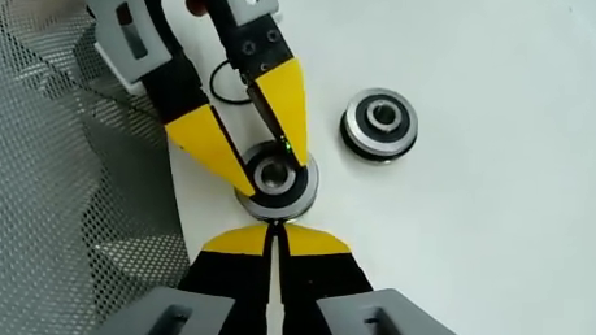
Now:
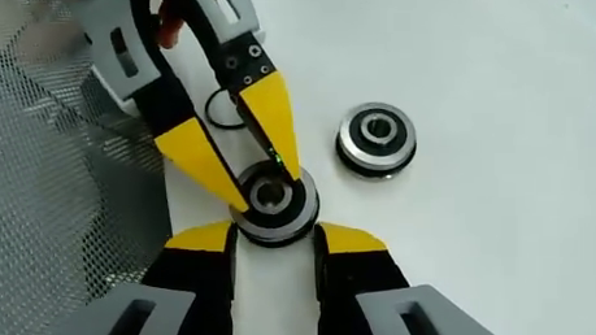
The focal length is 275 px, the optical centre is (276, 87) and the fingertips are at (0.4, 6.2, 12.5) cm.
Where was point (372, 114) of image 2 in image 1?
[378, 100]
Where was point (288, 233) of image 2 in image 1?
[289, 214]
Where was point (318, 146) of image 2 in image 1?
[322, 125]
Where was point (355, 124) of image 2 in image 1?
[361, 108]
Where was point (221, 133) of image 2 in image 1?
[226, 109]
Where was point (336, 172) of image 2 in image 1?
[338, 152]
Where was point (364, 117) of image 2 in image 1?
[370, 102]
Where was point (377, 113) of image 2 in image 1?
[383, 100]
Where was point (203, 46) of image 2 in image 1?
[215, 22]
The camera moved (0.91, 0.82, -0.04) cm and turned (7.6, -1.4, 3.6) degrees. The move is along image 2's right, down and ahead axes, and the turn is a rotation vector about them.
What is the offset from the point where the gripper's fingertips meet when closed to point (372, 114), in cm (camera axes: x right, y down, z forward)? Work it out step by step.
Same point in image 1: (378, 100)
Lens distortion: too large to triangulate
Estimated depth ≈ 14.1 cm
Right of the camera ≈ 5.1 cm
Down from the camera ≈ 1.5 cm
From the fingertips = (right, down, depth) - fingertips = (5.1, 1.5, 14.1) - (0.4, 6.2, 12.5) = (4.7, -4.7, 1.6) cm
Between the fingers? no
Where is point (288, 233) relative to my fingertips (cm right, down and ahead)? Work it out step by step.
Same point in image 1: (289, 214)
Lens distortion: too large to triangulate
Estimated depth ≈ 10.9 cm
Right of the camera ≈ 0.5 cm
Down from the camera ≈ 6.5 cm
From the fingertips = (right, down, depth) - fingertips = (0.5, 6.5, 10.9) - (0.4, 6.2, 12.5) = (0.1, 0.3, -1.6) cm
Between the fingers? yes
